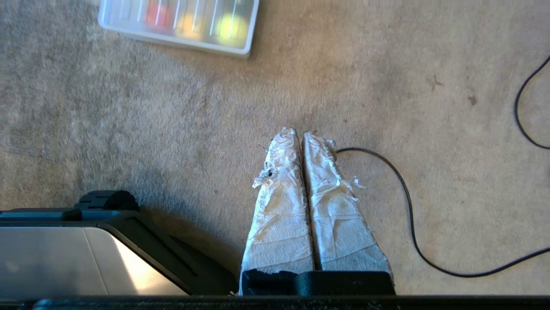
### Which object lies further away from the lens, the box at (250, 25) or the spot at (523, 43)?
spot at (523, 43)

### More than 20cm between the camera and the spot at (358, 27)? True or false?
true

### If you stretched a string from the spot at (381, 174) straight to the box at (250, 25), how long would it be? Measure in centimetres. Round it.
38

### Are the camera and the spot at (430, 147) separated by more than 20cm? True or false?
true

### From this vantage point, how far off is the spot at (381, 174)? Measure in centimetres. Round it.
57

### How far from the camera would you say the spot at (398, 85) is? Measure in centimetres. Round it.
56

